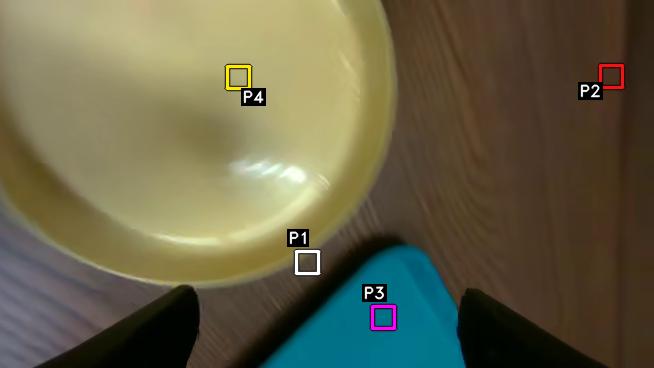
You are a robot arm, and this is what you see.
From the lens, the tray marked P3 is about 280 millimetres away.
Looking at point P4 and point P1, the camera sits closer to point P4.
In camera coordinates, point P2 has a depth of 376 millimetres.
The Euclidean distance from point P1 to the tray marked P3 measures 97 millimetres.
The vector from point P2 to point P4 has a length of 426 millimetres.
